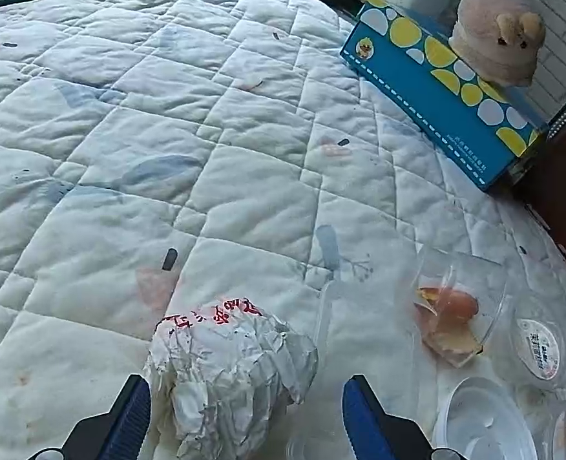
the depth at the crumpled paper wrapper at (236,383)? A rough figure will do. Write numbers in words.
Eleven centimetres
If I'm looking through this camera, how far away is pixel (51,406)? A rough figure will do. Write numbers in words.
Twelve centimetres
How far away from the viewer does pixel (502,298) sit? A rough figure will do. Write numbers in words.
Twenty-eight centimetres
Of the two, pixel (303,432) and pixel (198,88), which is closest to the camera?
Pixel (303,432)
Compute the depth of pixel (531,362) in camera coordinates. A rough figure will do. Write numbers in words.
Twenty-one centimetres
What distance is pixel (207,272) from the camera at? A rough figure will do. Write numbers in words.
Nineteen centimetres
What's the depth to pixel (254,135)? A rough figure will do. Write numbers in words.
Twenty-eight centimetres
If I drew a straight line from the crumpled paper wrapper at (236,383) to pixel (207,272), how long would it be? A rough figure will do. Write numbers in words.
Nine centimetres
